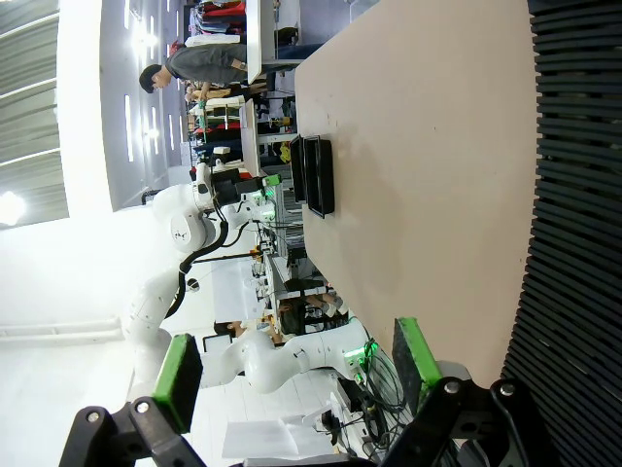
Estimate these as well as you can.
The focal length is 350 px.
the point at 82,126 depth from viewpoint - 11 feet.
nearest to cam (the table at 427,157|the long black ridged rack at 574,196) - The long black ridged rack.
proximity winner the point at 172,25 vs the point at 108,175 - The point at 108,175.
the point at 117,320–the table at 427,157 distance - 15 feet.
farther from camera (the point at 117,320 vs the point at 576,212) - The point at 117,320.
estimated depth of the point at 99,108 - 11 feet.
